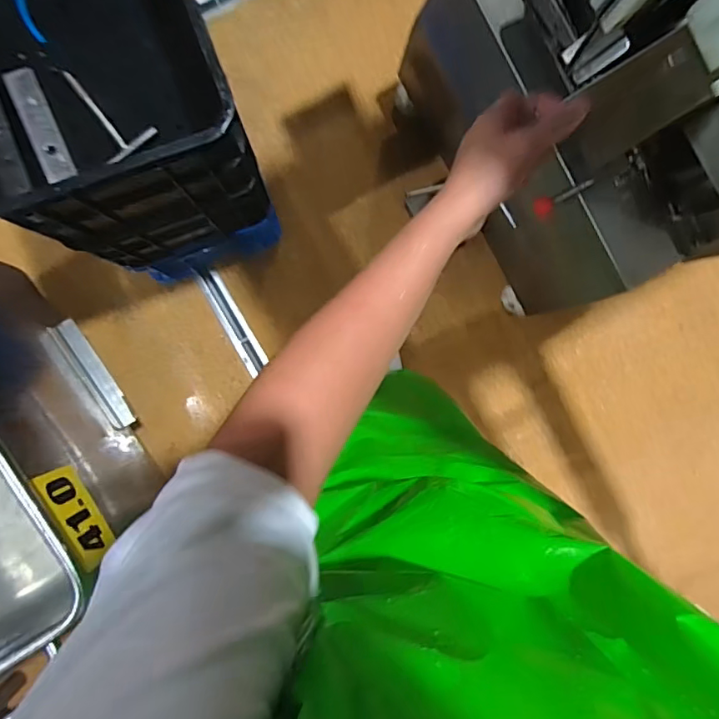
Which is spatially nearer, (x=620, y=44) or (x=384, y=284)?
(x=384, y=284)

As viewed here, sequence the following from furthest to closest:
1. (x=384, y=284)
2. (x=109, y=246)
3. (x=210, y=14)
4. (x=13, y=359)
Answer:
(x=210, y=14) > (x=13, y=359) > (x=109, y=246) > (x=384, y=284)

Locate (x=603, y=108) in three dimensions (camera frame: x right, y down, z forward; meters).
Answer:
(0.400, -0.411, 0.868)

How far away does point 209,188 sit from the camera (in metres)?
0.895

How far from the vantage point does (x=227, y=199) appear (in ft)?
3.036

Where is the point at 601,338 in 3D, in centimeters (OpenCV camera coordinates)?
(66.4, -5.8, 145.1)

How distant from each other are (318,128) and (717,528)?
1.509 meters

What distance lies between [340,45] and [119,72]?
2.230ft

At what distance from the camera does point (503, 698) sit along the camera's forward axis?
0.613 feet

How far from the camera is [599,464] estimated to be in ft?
4.780

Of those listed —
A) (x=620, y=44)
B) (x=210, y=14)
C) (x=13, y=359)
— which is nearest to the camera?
(x=620, y=44)

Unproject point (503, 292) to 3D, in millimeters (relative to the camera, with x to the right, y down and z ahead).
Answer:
(376, -176, 1385)

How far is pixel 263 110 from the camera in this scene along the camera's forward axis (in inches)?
52.53

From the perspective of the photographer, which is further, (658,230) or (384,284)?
(658,230)

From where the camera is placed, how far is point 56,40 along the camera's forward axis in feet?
2.793

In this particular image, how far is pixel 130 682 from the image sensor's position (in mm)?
168

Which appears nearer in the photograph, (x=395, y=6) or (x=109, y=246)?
(x=109, y=246)

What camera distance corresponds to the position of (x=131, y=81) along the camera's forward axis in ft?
2.859

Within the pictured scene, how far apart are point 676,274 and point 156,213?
1296 mm

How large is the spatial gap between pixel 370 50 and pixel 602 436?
1.202 metres

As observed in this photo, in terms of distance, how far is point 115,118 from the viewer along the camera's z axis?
2.823 ft

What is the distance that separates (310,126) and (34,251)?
76.2 centimetres

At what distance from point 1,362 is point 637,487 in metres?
1.595
